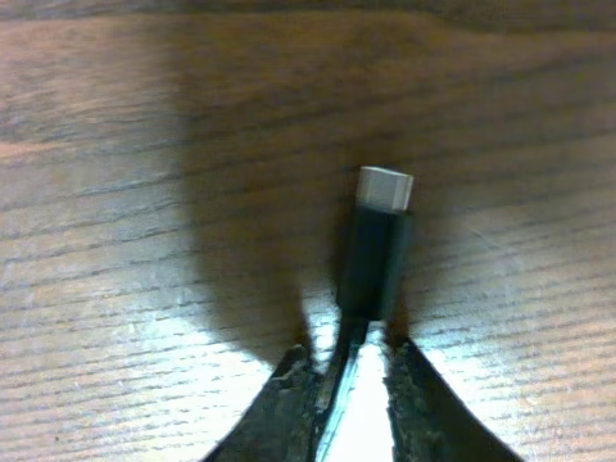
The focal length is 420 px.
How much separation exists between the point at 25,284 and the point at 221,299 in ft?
0.140

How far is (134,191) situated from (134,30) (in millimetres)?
30

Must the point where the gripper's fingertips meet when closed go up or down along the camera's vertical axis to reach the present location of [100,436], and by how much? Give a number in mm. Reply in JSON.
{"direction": "down", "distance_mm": 18}

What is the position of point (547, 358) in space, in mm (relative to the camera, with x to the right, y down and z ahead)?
(57, 30, 95)

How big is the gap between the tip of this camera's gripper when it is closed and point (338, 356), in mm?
6

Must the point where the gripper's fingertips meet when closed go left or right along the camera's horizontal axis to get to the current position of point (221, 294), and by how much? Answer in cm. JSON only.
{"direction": "left", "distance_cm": 2.6}

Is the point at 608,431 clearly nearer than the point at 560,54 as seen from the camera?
No

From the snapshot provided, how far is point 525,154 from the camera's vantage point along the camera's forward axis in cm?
7.8

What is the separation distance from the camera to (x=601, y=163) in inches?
3.06

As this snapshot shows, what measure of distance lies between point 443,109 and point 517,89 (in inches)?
0.55

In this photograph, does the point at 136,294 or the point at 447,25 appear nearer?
the point at 447,25

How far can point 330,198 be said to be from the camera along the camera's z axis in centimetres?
8.4

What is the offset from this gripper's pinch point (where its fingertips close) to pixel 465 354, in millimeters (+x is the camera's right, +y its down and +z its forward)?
(30, -5, 1)

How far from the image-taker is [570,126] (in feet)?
0.248

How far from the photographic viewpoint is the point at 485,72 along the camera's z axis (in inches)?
2.88

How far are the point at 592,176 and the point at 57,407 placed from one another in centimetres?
13.4

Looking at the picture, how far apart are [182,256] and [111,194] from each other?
19 millimetres

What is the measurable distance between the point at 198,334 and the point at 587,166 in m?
0.090

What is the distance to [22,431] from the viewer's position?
0.363ft

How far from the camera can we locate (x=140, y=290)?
0.307 feet

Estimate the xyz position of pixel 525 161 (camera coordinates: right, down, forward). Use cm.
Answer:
(4.3, -1.4, 7.9)

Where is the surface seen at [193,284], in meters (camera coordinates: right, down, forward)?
(-0.025, 0.012, 0.092)

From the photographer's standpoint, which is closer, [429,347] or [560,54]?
[560,54]

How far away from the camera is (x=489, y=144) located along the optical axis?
0.078 m

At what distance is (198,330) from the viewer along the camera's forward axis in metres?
0.097
